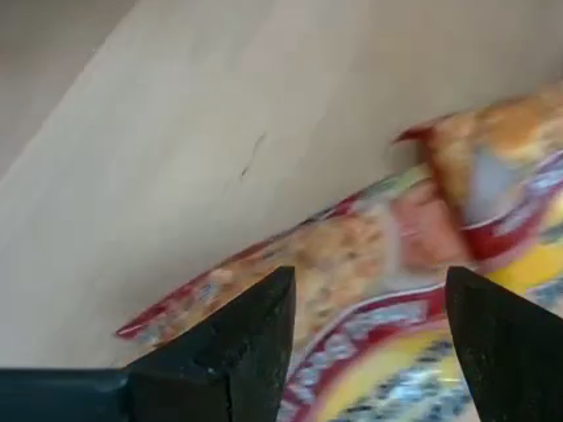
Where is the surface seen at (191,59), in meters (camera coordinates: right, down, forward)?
(-0.039, -0.066, 0.190)

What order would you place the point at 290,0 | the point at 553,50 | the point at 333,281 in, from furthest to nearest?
the point at 553,50 → the point at 290,0 → the point at 333,281

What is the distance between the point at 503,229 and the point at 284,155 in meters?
0.102

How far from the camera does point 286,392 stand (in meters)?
0.147

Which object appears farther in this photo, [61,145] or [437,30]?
[437,30]

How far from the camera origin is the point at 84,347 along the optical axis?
0.166 meters

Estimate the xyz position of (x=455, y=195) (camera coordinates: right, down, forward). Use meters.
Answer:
(0.075, -0.007, 0.177)

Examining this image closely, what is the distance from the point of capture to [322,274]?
0.157 metres

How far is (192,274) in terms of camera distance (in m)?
0.178

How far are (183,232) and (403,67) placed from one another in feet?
0.452

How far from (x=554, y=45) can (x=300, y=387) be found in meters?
0.252

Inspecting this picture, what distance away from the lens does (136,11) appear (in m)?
0.188

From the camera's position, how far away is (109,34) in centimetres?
18.4

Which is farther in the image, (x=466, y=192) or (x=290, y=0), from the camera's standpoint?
(x=290, y=0)

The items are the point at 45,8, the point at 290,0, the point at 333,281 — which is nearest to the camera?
the point at 333,281

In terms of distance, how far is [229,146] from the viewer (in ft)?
0.621

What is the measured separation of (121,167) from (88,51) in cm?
4.9

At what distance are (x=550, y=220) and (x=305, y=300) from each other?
120 mm

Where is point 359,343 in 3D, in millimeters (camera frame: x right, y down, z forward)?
(29, 49, 154)

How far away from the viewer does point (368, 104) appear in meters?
0.209

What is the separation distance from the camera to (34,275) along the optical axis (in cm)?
16.6

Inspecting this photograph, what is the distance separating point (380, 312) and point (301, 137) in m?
0.087
